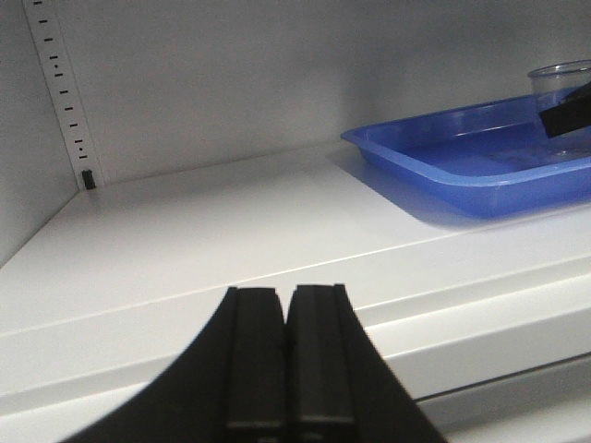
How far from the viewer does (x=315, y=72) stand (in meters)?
0.594

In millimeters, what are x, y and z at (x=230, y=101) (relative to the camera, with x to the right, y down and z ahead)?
(-69, -127, 584)

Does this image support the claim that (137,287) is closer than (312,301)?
No

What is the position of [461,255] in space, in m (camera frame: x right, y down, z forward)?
(0.098, 0.030, 0.255)

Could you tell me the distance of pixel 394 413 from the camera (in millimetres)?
70

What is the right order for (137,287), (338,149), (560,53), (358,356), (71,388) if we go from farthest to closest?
(560,53) > (338,149) > (137,287) > (71,388) > (358,356)

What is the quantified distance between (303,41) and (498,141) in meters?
0.266

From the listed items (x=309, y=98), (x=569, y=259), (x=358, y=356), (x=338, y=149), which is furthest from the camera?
(x=309, y=98)

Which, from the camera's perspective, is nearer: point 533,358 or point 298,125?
point 533,358

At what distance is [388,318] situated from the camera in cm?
21.7

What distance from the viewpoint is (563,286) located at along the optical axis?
0.221 meters

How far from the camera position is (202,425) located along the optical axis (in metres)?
0.066

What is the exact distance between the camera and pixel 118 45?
542mm

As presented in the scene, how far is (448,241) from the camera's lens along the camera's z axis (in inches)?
10.72

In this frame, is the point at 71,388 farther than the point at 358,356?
Yes

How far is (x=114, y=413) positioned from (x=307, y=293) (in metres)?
0.048

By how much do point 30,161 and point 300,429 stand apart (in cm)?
46.3

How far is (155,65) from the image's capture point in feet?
1.823

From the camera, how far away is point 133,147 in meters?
0.576

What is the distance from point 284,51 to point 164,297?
0.405m

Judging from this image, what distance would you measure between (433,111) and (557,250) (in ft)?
1.402

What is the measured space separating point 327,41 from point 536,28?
0.981 ft

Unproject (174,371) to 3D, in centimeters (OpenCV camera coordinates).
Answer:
(-1.9, 3.0, 7.9)
